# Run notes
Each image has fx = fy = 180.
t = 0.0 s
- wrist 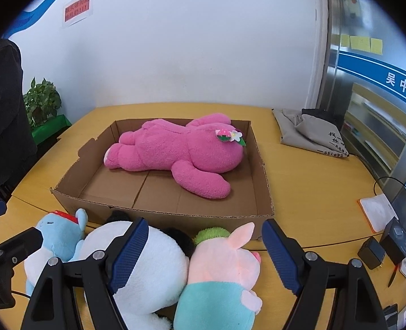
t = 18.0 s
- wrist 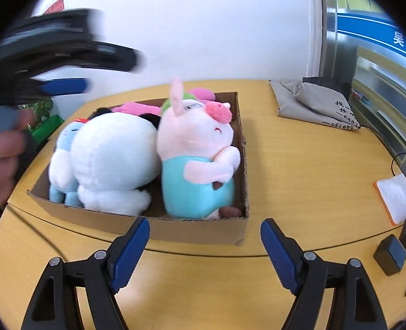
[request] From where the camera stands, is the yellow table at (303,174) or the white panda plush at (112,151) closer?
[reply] white panda plush
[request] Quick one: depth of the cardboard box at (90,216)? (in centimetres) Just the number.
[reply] 22
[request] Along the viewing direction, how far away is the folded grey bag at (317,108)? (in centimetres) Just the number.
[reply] 44
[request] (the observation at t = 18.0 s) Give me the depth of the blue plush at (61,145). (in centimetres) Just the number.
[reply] 28
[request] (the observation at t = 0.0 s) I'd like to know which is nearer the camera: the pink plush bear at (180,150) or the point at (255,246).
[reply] point at (255,246)
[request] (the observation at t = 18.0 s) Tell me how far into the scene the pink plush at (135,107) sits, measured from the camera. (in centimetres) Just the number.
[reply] 35
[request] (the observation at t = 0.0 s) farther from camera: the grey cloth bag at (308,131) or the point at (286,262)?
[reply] grey cloth bag at (308,131)
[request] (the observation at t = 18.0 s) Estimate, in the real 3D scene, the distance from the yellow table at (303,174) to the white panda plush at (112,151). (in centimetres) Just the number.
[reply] 34
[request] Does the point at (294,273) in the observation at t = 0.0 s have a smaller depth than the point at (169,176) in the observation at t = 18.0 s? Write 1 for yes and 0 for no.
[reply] 1
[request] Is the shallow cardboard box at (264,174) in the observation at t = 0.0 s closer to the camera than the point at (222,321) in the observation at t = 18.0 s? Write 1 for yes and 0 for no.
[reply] 0
